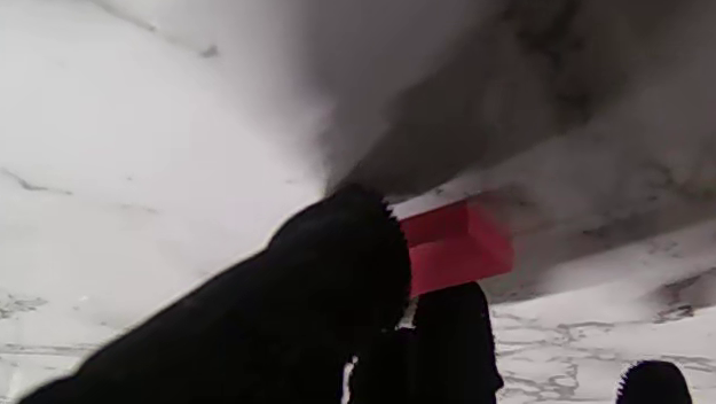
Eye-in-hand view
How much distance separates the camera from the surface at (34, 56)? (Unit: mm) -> 89
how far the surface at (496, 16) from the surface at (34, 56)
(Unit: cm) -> 5.8
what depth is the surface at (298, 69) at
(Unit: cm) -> 8.7
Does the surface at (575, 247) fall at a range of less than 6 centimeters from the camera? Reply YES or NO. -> NO
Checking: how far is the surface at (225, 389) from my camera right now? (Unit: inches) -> 2.6
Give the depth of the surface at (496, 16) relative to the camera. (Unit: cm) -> 7.6
